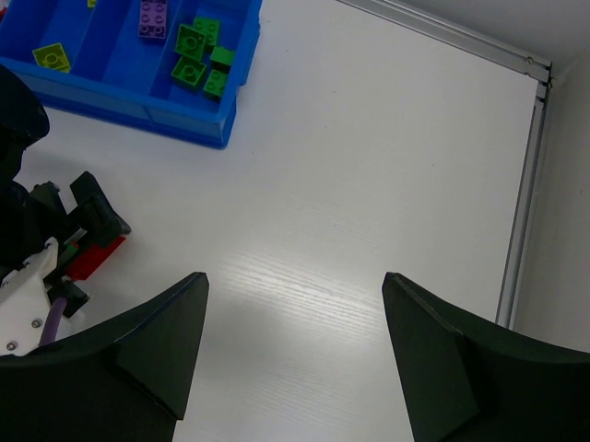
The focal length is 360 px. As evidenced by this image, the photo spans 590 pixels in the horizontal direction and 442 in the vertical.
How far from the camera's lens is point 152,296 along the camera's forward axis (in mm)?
406

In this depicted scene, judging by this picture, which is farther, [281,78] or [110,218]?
[281,78]

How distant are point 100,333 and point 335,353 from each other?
37.0cm

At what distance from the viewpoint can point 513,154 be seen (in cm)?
50.8

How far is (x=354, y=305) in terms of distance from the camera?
1.429ft

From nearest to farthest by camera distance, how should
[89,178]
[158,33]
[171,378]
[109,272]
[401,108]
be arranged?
[171,378] → [89,178] → [109,272] → [158,33] → [401,108]

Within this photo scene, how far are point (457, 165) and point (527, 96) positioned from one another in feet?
0.56

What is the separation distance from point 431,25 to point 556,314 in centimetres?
44.1

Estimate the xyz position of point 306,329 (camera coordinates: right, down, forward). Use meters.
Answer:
(0.006, 0.121, 0.422)

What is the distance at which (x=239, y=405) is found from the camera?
1.302 feet

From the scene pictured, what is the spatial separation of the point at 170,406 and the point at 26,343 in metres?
0.20

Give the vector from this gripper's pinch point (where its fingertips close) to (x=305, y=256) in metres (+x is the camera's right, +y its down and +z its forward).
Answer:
(0.008, 0.016, 0.289)

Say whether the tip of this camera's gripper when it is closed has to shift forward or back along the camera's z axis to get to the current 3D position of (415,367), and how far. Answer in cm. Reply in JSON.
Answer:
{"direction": "back", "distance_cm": 4.1}

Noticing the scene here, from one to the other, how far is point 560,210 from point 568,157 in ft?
0.28

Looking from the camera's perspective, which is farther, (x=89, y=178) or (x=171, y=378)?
(x=89, y=178)

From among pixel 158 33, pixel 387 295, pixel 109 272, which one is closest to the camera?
pixel 387 295

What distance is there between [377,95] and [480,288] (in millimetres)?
290

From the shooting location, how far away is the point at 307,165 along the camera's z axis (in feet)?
1.51

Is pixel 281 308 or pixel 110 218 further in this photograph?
pixel 281 308

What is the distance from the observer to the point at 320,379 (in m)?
0.41

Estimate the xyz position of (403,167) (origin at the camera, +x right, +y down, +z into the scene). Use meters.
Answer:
(0.134, -0.077, 0.479)

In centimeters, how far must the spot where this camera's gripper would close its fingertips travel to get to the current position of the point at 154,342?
6.7

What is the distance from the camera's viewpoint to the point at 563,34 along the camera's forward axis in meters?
0.53

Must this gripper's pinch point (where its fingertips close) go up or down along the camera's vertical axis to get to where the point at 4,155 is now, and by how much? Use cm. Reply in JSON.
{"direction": "up", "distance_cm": 6.4}

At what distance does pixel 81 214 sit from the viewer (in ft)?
0.99

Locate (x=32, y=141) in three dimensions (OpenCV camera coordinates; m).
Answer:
(-0.166, -0.052, 0.222)

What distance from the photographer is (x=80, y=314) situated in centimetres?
39.2
